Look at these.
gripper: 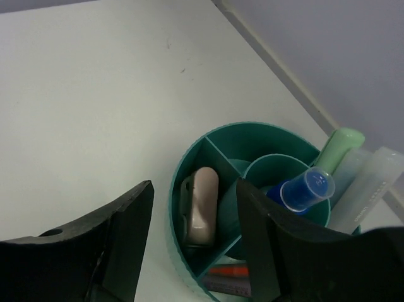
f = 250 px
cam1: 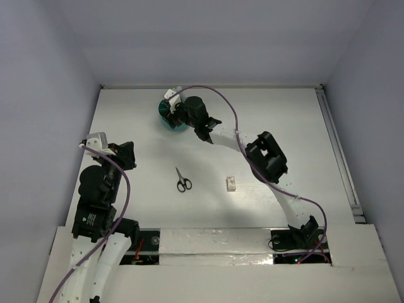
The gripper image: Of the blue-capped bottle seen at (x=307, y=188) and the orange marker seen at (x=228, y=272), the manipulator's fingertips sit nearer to the blue-capped bottle.
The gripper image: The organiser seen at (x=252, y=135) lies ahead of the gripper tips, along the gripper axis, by 7.7 cm.
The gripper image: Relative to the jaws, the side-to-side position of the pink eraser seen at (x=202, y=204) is 0.5 cm to the right.
